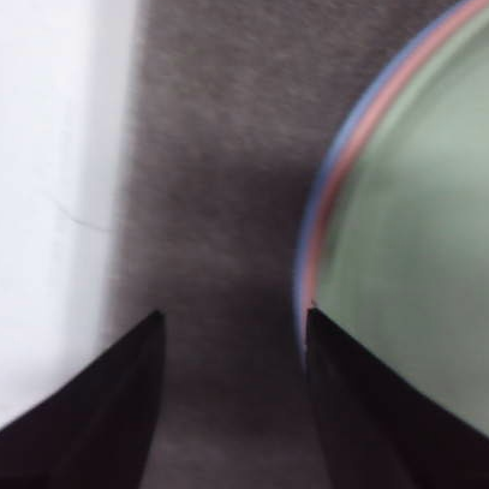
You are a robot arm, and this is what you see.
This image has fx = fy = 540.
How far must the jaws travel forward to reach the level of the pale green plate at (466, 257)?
Roughly 6.6 centimetres.
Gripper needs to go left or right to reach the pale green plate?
Right.
